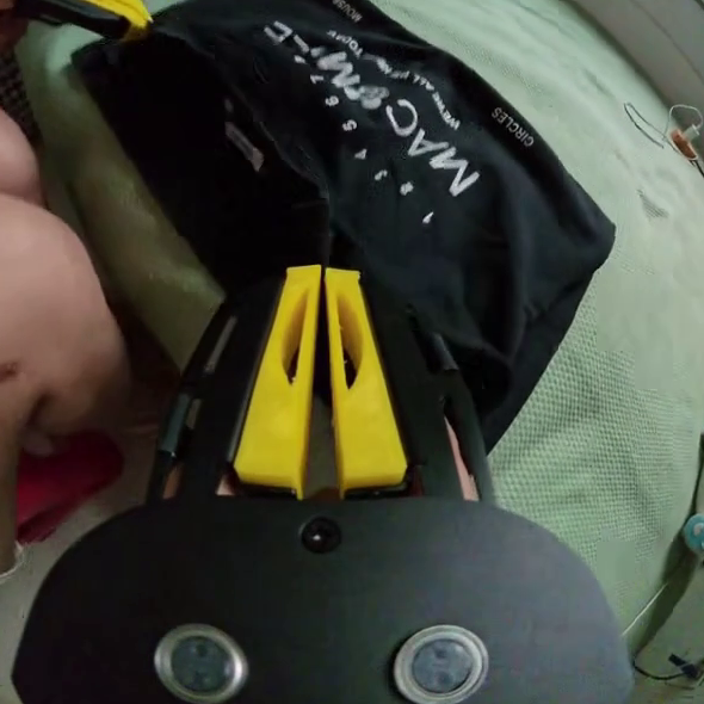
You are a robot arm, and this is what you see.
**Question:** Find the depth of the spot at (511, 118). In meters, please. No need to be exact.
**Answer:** Looks like 0.27 m.

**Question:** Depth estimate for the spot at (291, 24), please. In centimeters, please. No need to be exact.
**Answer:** The spot at (291, 24) sits about 23 cm away.

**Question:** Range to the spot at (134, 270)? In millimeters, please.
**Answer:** 226 mm from the camera.

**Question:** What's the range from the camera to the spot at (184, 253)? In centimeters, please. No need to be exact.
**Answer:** It's roughly 22 cm from the lens.

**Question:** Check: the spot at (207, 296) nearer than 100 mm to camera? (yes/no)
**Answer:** no

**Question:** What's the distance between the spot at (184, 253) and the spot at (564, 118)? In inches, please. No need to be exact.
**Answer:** Around 21 in, point to point.

